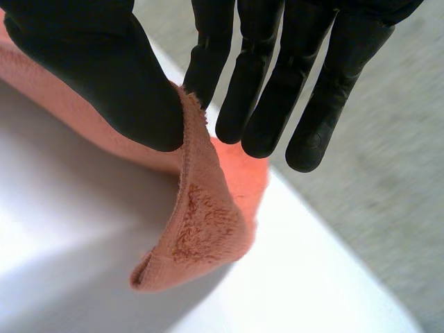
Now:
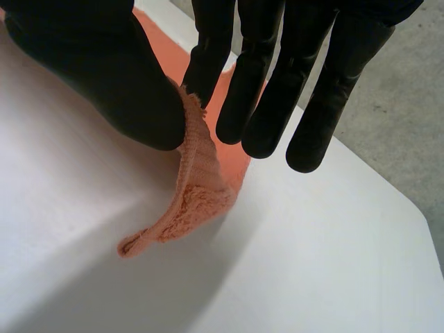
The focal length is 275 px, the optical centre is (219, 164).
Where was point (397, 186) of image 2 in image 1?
[389, 293]
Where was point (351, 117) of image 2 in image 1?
[344, 211]
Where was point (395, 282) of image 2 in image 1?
out of view
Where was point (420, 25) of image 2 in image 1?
[415, 134]
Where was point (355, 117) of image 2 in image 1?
[348, 212]
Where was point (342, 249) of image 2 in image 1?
out of view
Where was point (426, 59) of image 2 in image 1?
[421, 167]
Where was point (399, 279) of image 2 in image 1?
out of view
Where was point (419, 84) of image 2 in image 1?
[414, 190]
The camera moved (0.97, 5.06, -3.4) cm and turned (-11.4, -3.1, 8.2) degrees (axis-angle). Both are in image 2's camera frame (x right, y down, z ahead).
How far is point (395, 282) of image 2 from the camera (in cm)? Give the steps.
In image 1: out of view, so can't triangulate
Estimated depth ≈ 34.8 cm
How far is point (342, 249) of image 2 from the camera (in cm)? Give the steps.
In image 1: out of view, so can't triangulate
Estimated depth ≈ 33.7 cm
